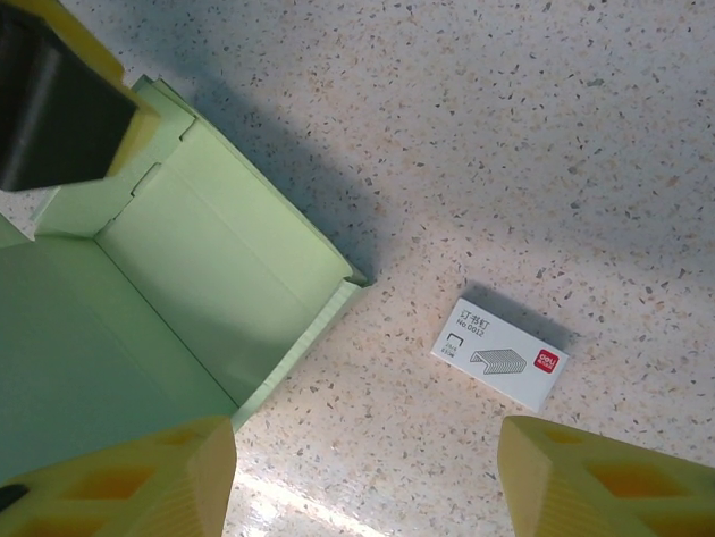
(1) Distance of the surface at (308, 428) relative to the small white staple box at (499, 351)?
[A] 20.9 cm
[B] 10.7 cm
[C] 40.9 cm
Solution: [B] 10.7 cm
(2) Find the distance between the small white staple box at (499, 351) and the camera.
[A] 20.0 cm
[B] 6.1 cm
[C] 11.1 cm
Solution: [A] 20.0 cm
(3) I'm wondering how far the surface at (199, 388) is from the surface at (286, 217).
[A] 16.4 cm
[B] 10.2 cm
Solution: [B] 10.2 cm
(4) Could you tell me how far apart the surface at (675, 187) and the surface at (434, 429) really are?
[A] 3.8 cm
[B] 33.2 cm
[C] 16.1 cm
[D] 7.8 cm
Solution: [C] 16.1 cm
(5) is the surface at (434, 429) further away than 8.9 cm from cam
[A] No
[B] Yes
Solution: [B] Yes
